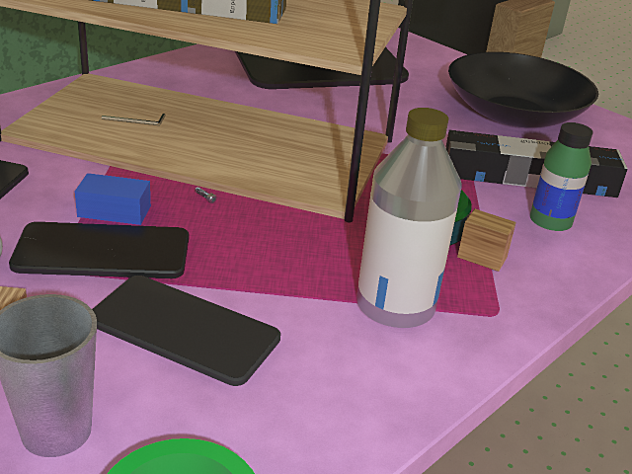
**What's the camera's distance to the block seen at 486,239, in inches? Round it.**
about 29 inches

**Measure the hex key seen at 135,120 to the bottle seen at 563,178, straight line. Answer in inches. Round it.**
about 18 inches

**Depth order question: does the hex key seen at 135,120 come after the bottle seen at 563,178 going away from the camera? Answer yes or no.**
yes

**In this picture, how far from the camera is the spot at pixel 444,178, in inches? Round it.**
about 24 inches

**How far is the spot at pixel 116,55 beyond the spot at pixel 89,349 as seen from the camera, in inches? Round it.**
about 28 inches

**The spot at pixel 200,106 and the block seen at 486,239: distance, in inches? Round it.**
about 16 inches

